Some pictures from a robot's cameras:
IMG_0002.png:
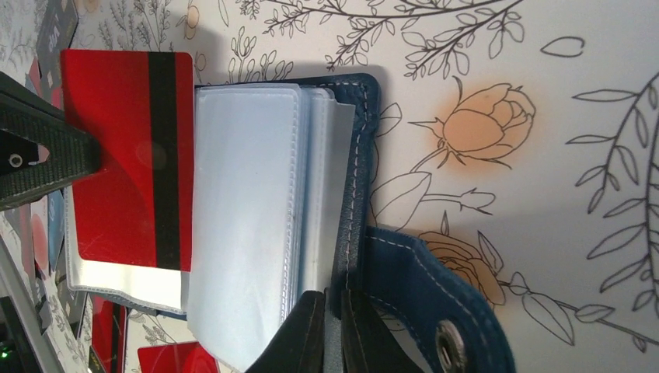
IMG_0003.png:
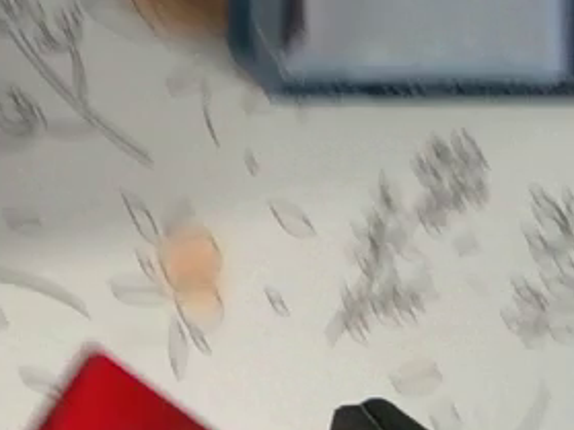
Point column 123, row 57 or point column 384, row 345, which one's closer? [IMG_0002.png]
point column 384, row 345

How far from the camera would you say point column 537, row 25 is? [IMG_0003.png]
21.0 cm

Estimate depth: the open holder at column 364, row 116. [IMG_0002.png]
9.0 cm

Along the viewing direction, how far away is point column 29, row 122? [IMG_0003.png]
17.1 cm

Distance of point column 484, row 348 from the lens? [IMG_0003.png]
21.8 cm

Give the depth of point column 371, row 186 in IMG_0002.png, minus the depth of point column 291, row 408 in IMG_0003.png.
-10.4 cm

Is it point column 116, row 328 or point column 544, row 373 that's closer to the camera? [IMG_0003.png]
point column 116, row 328

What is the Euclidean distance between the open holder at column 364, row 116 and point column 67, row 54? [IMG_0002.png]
12.0 cm

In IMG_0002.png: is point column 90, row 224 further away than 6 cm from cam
yep

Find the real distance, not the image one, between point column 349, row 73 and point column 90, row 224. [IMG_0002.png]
12.3 cm

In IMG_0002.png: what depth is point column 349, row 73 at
9.5 cm

